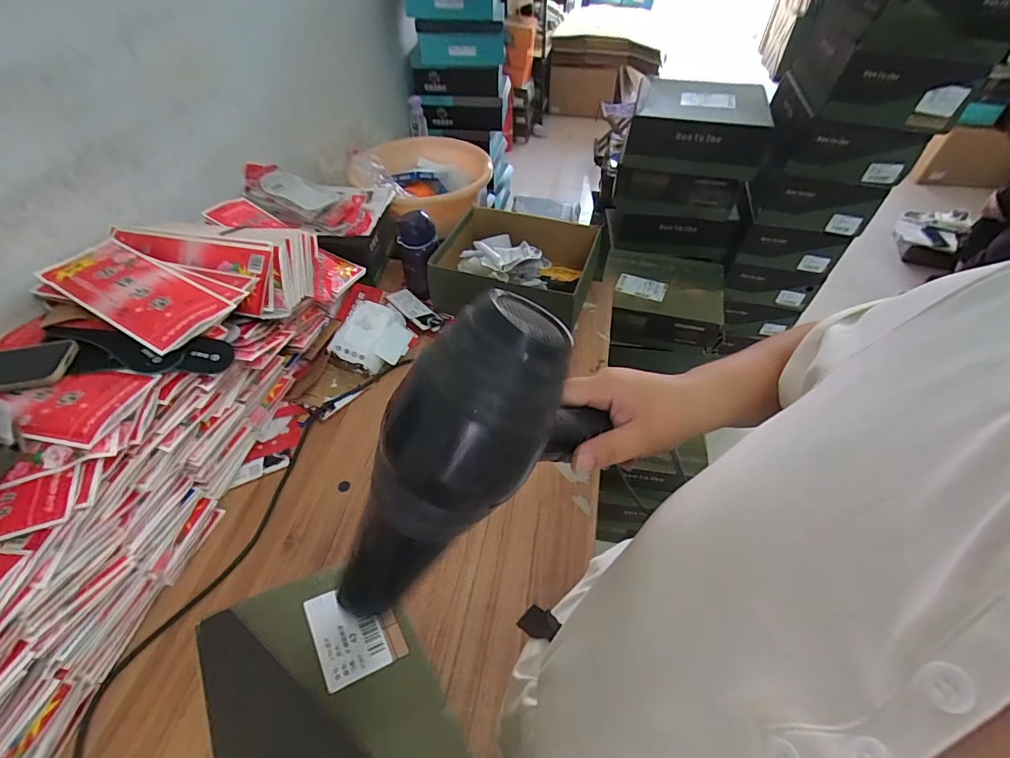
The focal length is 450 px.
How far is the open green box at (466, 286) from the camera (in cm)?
99.5
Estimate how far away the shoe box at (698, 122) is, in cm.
116.8
